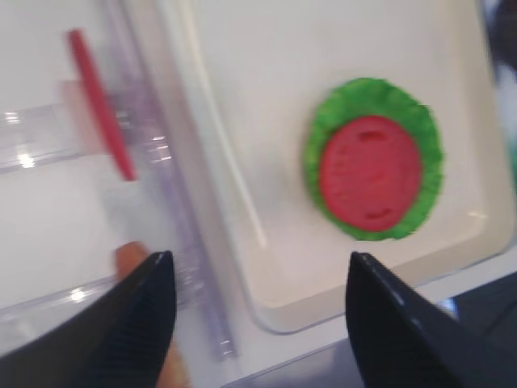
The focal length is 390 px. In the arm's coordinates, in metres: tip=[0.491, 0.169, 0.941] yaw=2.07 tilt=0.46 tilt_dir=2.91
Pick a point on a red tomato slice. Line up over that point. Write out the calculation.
Red tomato slice: pixel (370, 165)
Where the gripper would land: (185, 208)
Offset right in the image ~ 0.133 m
Offset up in the image ~ 0.029 m
Image right, in the arm's axes = (cos(yaw), sin(yaw)) = (cos(2.07), sin(2.07)) = (-0.479, 0.878)
Image up, in the arm's axes = (-sin(yaw), cos(yaw)) = (-0.878, -0.479)
Move = offset right * image right + offset up * image up = 0.133 * (-0.479, 0.878) + 0.029 * (-0.878, -0.479) = (-0.089, 0.103) m
New position = tip + move = (0.491, 0.169) + (-0.089, 0.103) = (0.402, 0.272) m
Distance to move = sqrt((-0.089)**2 + 0.103**2) = 0.136 m
Lined up already (within 0.02 m)? 0.136 >= 0.02, so no
